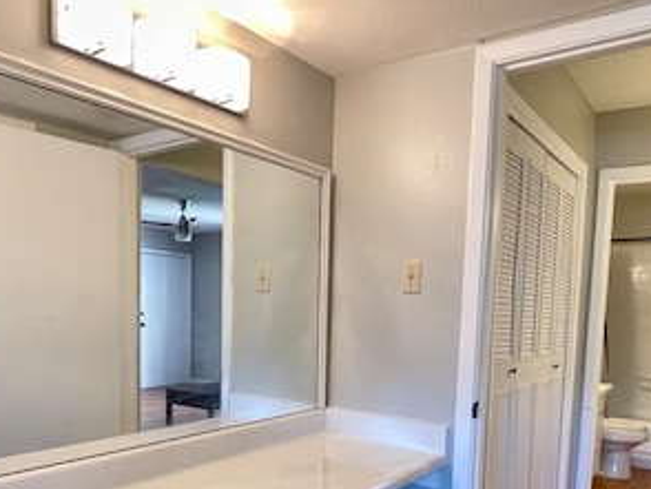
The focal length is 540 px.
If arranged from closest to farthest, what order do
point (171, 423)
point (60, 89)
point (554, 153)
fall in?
point (60, 89) < point (171, 423) < point (554, 153)

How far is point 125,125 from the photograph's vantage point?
153cm

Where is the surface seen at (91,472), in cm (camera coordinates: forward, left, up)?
(131, 61, -60)

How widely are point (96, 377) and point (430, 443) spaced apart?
1097 mm

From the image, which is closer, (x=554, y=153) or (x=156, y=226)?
(x=156, y=226)

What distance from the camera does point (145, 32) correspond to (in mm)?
1538

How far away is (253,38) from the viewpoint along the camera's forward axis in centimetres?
186

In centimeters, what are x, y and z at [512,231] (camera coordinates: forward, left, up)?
(220, -74, 2)

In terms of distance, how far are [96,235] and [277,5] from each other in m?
0.83

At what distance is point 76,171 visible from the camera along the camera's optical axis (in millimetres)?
1457

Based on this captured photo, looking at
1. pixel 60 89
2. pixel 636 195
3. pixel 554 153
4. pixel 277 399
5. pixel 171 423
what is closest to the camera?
pixel 60 89

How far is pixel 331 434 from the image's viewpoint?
1973 millimetres

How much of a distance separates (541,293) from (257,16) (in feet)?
5.45

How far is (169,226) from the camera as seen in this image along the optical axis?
1691 millimetres

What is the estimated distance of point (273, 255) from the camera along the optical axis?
79.1 inches

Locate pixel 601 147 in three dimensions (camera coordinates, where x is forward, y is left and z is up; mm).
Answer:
(3158, -1524, 488)

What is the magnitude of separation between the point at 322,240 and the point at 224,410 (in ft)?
2.42

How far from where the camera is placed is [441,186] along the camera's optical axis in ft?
6.22

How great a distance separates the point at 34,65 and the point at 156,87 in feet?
1.06

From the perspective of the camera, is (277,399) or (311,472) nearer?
(311,472)

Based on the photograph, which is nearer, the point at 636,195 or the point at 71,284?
the point at 71,284

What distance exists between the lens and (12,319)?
1.29 metres

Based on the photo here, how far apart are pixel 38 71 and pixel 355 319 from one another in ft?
4.07
